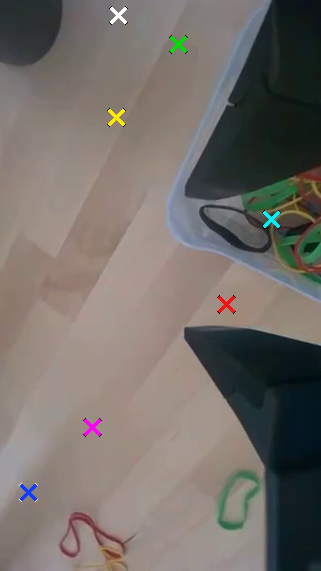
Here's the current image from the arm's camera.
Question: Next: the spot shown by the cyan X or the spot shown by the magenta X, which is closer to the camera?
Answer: The spot shown by the cyan X

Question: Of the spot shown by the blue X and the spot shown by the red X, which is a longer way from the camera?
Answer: The spot shown by the blue X

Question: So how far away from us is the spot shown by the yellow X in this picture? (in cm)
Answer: Around 27.5 centimeters

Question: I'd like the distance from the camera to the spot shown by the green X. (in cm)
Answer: Around 25.2 centimeters

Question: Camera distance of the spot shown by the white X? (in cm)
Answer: Around 25.8 centimeters

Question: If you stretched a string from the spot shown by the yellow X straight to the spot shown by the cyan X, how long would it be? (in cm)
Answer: Around 15.2 centimeters

